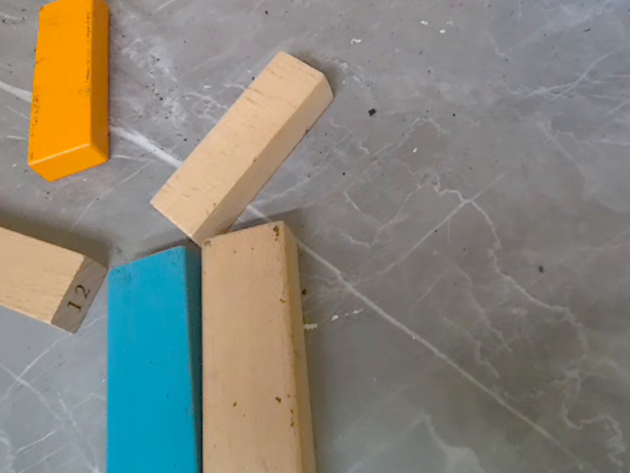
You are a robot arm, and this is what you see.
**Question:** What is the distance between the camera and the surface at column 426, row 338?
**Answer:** Roughly 189 millimetres

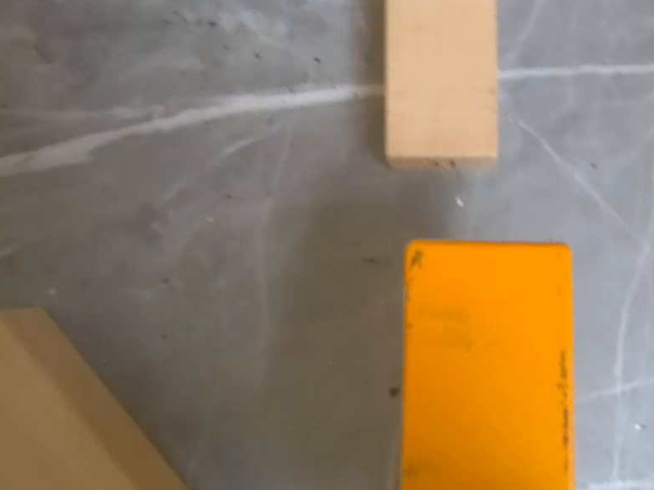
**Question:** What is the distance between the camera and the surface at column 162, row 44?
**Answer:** Roughly 150 millimetres

